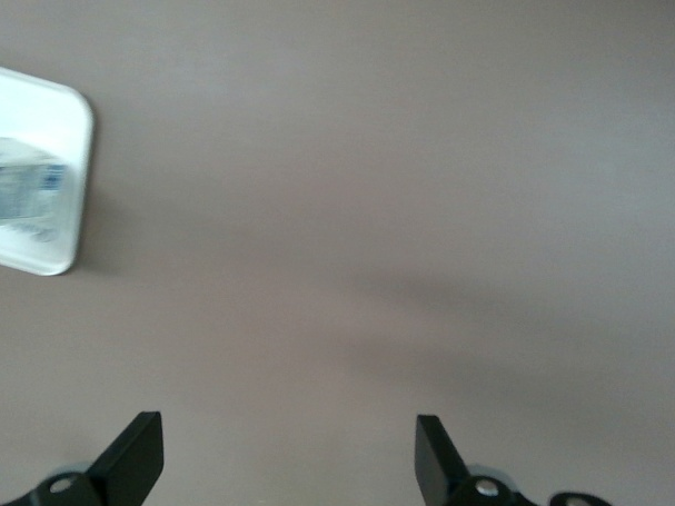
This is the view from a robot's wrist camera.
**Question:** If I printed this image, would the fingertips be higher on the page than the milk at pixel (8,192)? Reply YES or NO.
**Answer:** NO.

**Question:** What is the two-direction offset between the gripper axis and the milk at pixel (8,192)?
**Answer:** 30.2 cm left, 10.4 cm up.

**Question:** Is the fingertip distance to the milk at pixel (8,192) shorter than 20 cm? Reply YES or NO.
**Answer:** NO.

